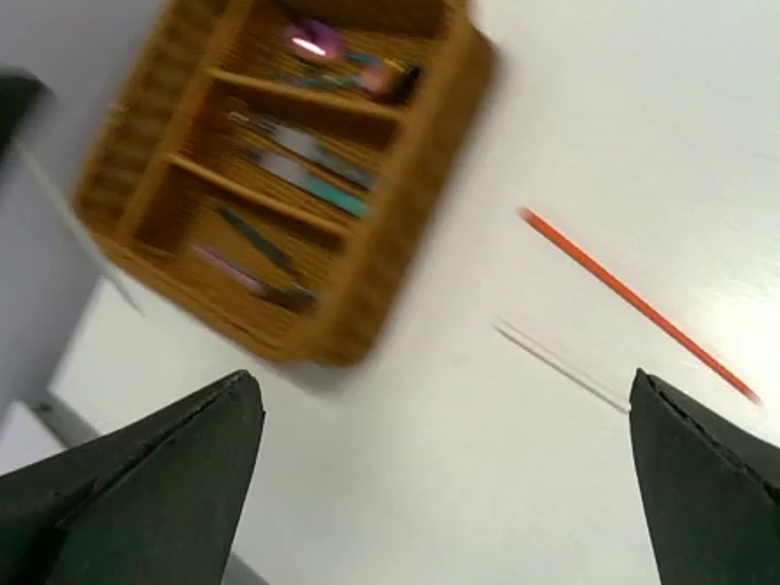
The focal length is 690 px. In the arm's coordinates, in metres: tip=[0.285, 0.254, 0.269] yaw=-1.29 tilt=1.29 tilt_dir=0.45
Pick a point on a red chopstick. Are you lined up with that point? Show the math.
Red chopstick: pixel (530, 216)
Where the gripper would land if lowered vertically: (708, 495)
Error right in the picture ≈ -0.095 m
Error up in the picture ≈ 0.187 m
Picture right, in the arm's axes = (cos(yaw), sin(yaw)) = (cos(-1.29), sin(-1.29)) = (0.277, -0.961)
Picture up, in the arm's axes = (-sin(yaw), cos(yaw)) = (0.961, 0.277)
Move = error right × picture right + error up × picture up = -0.095 × (0.277, -0.961) + 0.187 × (0.961, 0.277) = (0.153, 0.143) m
New position = tip + move = (0.285, 0.254) + (0.153, 0.143) = (0.438, 0.397) m
Length of the move = √(0.153² + 0.143²) = 0.209 m
Lined up (within 0.02 m)? 0.209 ≥ 0.02, so no
